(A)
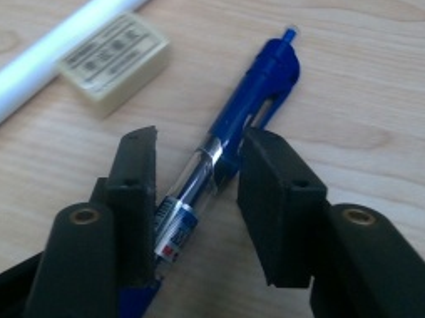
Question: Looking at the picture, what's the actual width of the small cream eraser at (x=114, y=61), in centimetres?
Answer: Roughly 3.2 cm

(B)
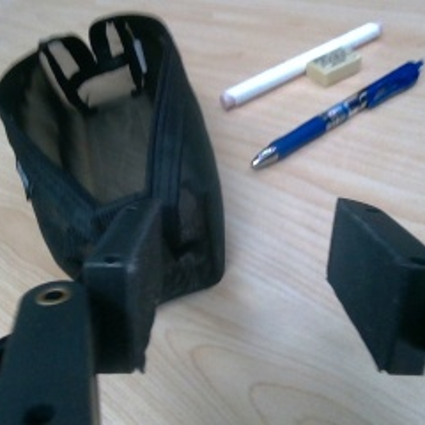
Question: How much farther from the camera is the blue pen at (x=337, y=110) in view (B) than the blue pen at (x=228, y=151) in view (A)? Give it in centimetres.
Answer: 14.5 cm

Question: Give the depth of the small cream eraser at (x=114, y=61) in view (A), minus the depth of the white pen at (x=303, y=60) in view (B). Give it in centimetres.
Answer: -16.7 cm

